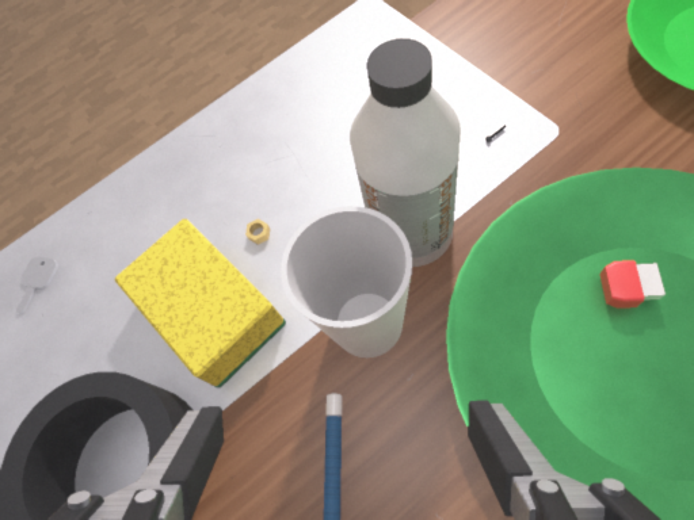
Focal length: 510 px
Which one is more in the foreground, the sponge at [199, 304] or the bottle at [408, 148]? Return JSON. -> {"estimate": "bottle"}
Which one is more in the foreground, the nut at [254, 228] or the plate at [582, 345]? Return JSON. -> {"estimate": "plate"}
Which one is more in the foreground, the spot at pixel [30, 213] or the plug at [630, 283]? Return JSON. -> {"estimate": "plug at [630, 283]"}
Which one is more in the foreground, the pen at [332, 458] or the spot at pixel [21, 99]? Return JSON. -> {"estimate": "pen at [332, 458]"}
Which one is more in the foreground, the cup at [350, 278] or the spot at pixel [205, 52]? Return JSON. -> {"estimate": "cup at [350, 278]"}
